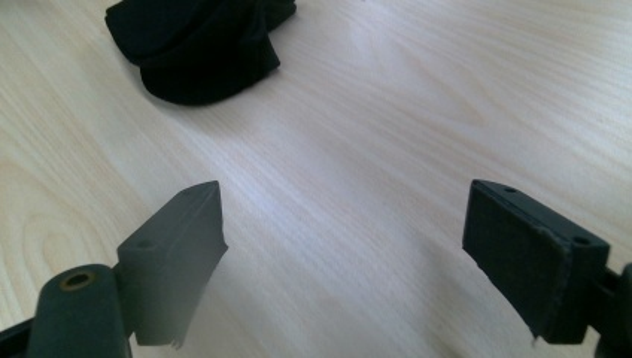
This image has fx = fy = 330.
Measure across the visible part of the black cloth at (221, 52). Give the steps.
Real size ≈ 7.4 cm
Endpoints: (122, 52), (275, 52)
Apparent size = 275 - 122 = 153 px
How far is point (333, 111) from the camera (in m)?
0.16
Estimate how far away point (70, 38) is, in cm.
19.5
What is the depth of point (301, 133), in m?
0.15
